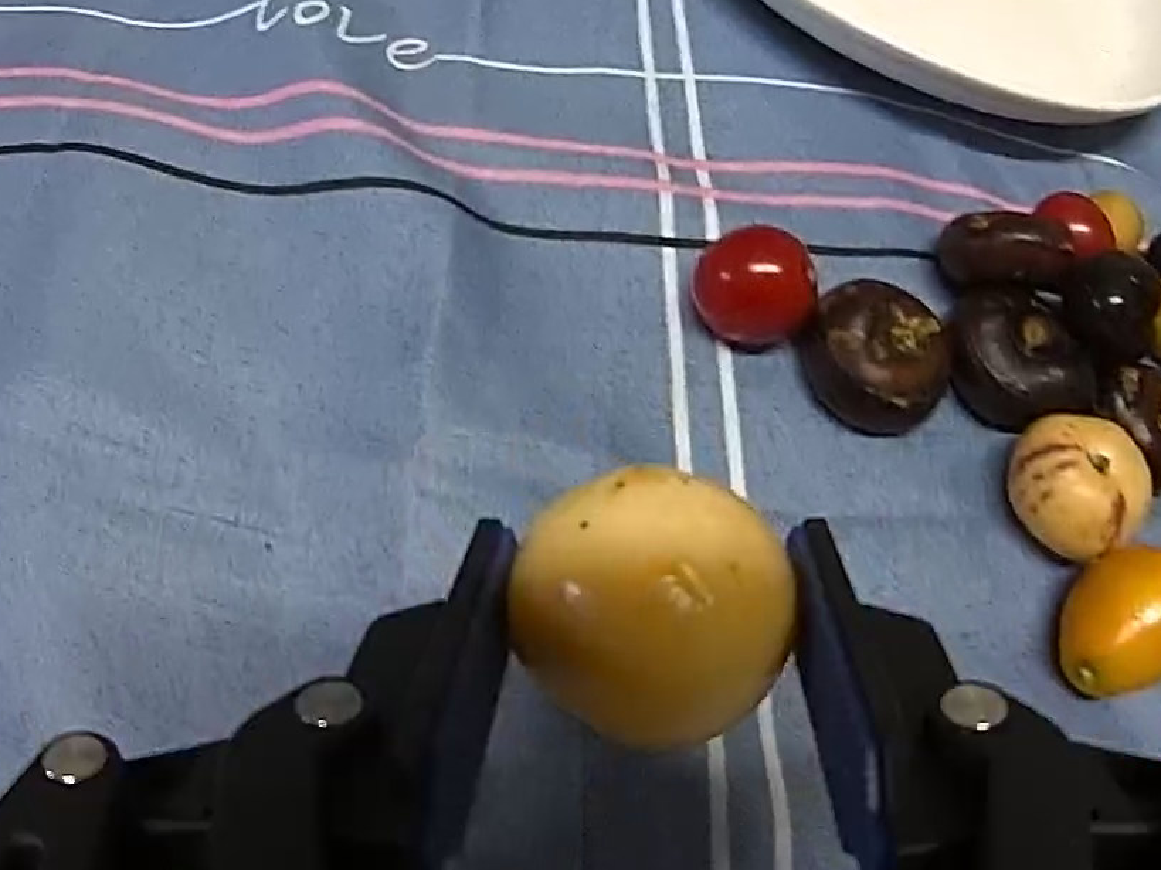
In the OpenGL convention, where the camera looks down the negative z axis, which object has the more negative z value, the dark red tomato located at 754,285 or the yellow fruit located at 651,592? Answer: the dark red tomato
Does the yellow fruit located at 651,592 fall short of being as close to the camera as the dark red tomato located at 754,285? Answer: no
